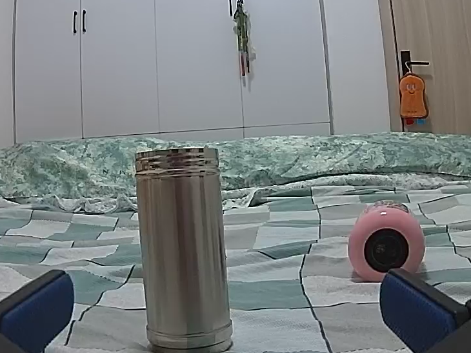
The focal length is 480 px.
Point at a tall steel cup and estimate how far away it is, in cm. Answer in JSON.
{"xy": [177, 182], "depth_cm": 33.2}
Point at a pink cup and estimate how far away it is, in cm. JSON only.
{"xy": [385, 241], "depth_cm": 46.7}
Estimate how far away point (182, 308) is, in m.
0.325
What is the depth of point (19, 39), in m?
2.601
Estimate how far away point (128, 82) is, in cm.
251.0
